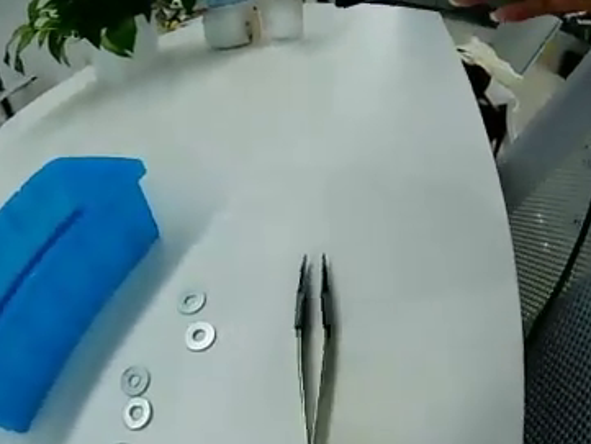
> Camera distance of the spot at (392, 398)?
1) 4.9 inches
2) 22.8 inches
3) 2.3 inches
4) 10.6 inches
1) 4.9 inches
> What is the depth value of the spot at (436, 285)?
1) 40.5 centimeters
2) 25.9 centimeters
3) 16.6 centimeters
3) 16.6 centimeters
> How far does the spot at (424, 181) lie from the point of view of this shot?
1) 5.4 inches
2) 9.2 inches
2) 9.2 inches
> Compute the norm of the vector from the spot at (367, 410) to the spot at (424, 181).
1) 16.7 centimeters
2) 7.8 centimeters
1) 16.7 centimeters
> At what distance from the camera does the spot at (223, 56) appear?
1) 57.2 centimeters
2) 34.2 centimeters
1) 57.2 centimeters
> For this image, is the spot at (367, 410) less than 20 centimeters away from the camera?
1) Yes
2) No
1) Yes
